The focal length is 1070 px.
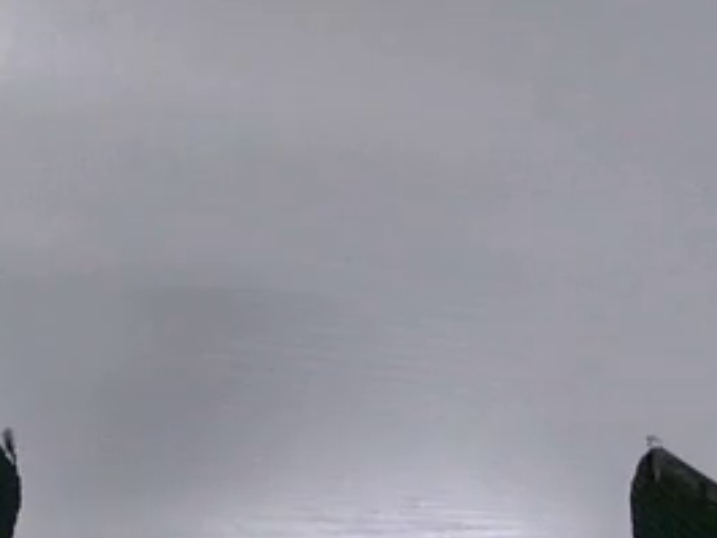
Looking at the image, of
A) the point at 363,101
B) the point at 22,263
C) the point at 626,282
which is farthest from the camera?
the point at 626,282

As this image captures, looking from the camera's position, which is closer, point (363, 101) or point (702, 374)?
point (363, 101)

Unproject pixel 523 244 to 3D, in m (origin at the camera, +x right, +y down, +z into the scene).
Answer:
(0.066, -0.009, 0.431)

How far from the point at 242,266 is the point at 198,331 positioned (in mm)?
28

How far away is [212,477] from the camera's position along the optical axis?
39.0 centimetres

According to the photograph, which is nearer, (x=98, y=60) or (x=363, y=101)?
(x=98, y=60)

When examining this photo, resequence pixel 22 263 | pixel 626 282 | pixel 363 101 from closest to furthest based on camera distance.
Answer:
pixel 22 263 → pixel 363 101 → pixel 626 282

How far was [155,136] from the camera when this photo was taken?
14.44 inches

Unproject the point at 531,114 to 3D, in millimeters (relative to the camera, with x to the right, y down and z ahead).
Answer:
(68, -60, 425)

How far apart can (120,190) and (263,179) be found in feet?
0.17

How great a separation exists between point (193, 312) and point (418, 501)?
123mm

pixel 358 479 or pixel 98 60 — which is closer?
pixel 98 60

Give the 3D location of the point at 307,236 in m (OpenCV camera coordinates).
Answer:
(-0.019, -0.011, 0.393)

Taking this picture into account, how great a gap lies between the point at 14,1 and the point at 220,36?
6.8cm

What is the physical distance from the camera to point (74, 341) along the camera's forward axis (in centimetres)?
36.4

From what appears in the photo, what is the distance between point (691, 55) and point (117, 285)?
257 mm

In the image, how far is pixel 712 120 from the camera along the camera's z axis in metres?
0.46

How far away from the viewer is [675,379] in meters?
0.47

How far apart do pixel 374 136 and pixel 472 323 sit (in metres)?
0.09

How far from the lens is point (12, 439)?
359 mm

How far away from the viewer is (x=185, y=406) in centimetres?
38.3

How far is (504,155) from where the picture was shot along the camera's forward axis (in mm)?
422

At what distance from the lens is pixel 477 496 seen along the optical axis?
0.44m
